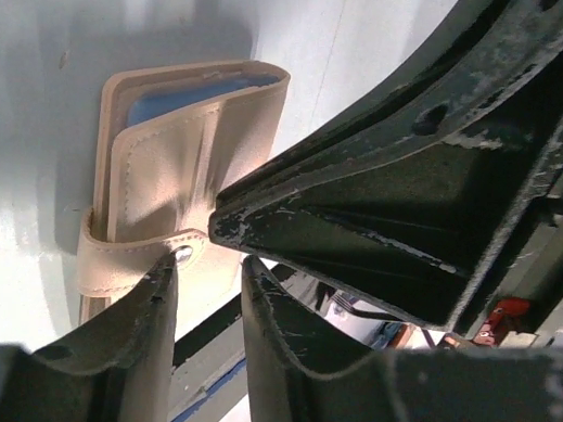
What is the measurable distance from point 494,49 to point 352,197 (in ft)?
0.166

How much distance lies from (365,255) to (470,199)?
34mm

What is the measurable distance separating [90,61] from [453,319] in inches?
4.85

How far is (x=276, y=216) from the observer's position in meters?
0.145

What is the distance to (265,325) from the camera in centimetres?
9.1

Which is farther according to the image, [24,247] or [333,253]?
[333,253]

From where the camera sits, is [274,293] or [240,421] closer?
[274,293]

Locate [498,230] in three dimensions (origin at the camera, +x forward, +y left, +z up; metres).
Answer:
(0.122, -0.052, -0.005)

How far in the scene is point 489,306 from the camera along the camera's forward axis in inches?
5.22

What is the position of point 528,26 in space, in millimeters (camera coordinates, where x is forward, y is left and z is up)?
(101, -49, 37)

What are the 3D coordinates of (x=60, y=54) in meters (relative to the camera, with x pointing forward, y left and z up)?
(0.105, 0.053, 0.037)

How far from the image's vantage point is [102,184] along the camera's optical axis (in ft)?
0.430

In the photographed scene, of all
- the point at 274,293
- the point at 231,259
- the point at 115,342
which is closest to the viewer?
the point at 115,342

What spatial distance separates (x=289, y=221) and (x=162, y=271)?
0.043m

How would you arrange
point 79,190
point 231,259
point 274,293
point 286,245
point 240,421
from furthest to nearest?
1. point 240,421
2. point 231,259
3. point 286,245
4. point 79,190
5. point 274,293

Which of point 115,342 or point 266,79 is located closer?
point 115,342

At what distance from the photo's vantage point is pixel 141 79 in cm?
12.6

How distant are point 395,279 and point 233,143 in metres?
0.067

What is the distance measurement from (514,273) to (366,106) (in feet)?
0.197

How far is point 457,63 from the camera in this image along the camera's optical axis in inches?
4.70

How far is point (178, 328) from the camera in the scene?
0.227m

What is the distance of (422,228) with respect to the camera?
0.141 m

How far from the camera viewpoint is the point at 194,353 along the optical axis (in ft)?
0.851
